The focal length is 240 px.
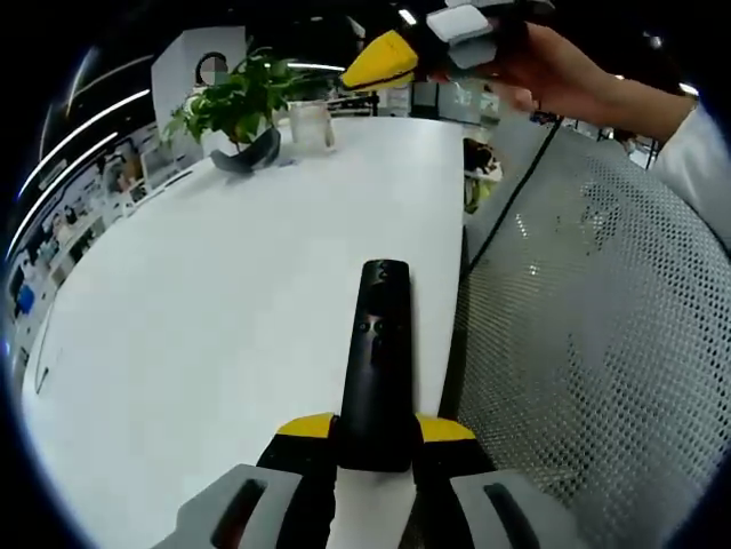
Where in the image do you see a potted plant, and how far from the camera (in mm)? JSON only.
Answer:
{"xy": [242, 109], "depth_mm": 368}

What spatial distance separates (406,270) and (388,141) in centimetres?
56.5

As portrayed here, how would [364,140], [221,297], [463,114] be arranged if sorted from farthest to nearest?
[463,114] > [364,140] > [221,297]

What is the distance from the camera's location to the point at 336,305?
0.182 metres

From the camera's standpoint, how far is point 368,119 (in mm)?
971

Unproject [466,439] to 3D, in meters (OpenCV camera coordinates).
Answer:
(0.034, 0.057, 0.077)

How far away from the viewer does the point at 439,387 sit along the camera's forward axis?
0.439ft

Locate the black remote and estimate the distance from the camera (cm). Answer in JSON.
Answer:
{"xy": [377, 366], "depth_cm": 12.0}

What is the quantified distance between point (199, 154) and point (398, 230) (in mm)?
1237

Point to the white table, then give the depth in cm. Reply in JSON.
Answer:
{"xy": [206, 320], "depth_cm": 17.2}

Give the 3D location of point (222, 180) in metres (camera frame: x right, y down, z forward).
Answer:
(-0.371, -0.268, 0.439)

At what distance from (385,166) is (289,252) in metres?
0.282

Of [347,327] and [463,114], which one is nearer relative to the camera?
[347,327]

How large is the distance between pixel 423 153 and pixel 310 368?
1.696ft

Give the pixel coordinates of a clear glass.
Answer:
(311, 124)

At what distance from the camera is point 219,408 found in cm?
12.2

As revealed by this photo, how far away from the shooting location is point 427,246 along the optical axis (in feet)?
0.756

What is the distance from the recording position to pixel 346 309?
7.06 inches

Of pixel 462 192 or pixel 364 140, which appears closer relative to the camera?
pixel 462 192

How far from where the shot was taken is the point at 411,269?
20.8 cm

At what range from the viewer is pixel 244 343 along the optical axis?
158 mm
